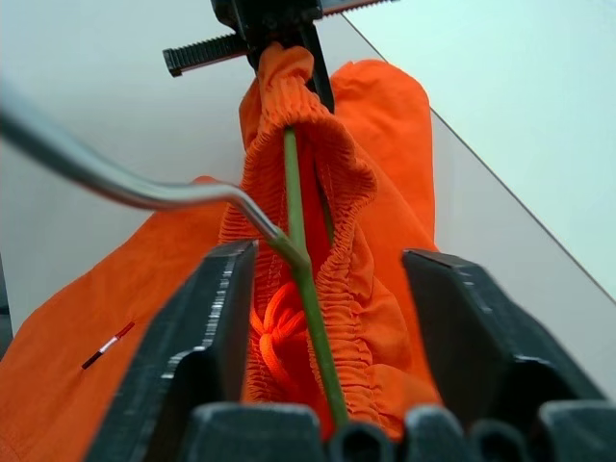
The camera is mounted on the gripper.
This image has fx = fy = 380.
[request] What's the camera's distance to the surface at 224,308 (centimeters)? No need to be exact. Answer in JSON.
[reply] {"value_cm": 7}
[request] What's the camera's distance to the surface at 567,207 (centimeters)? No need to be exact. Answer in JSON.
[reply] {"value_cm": 30}
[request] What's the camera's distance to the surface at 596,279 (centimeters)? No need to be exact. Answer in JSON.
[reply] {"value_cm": 27}
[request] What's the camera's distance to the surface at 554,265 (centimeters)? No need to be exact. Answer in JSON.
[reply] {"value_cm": 28}
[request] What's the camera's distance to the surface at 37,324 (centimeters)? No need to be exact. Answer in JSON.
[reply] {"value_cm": 23}
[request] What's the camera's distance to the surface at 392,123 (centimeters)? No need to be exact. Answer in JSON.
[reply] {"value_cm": 30}
